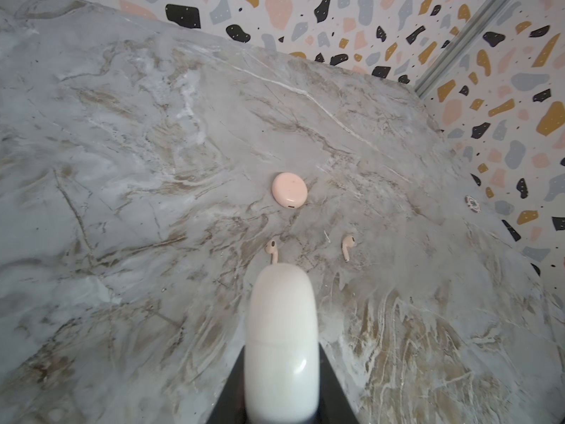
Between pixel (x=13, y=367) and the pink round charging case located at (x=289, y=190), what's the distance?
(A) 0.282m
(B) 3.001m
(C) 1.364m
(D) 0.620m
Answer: A
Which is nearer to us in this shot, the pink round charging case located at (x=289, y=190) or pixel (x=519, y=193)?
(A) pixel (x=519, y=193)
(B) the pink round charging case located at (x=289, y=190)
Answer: B
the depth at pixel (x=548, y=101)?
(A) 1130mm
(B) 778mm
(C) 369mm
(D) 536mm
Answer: D
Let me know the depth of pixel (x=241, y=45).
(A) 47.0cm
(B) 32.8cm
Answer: A
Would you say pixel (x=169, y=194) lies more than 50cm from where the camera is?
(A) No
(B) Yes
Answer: A
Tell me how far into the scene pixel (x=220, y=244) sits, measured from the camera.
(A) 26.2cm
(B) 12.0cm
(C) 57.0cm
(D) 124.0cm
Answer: A
